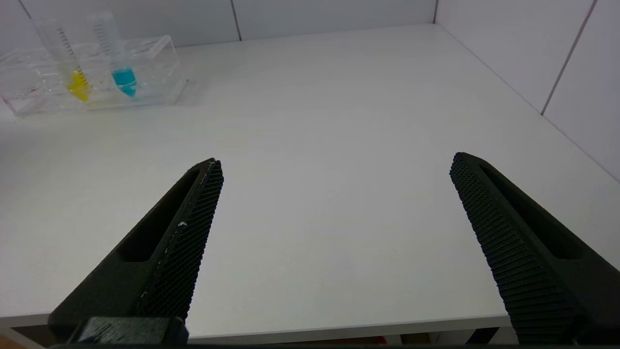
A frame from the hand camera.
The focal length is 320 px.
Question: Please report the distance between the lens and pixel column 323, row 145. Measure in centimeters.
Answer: approximately 38.7 cm

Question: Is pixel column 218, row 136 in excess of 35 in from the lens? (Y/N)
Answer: N

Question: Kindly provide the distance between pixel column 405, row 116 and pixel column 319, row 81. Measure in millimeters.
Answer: approximately 164 mm

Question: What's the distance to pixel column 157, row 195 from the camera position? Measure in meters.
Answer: approximately 0.340 m

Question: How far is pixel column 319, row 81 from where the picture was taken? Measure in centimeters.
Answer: approximately 51.3 cm

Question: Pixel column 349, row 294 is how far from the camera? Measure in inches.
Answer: approximately 9.6 in

